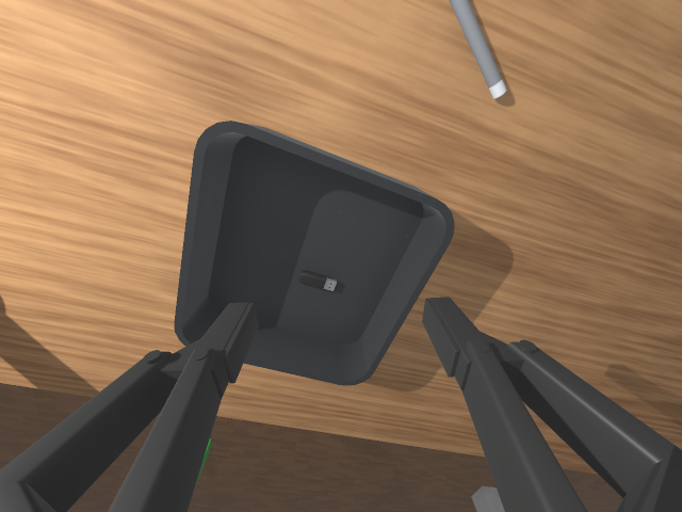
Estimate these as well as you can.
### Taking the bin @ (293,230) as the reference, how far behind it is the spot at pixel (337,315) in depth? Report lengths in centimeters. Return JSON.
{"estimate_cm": 4.6}

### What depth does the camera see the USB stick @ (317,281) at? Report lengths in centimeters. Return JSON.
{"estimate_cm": 26.6}

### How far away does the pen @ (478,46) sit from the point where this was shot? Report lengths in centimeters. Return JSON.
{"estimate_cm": 18.9}

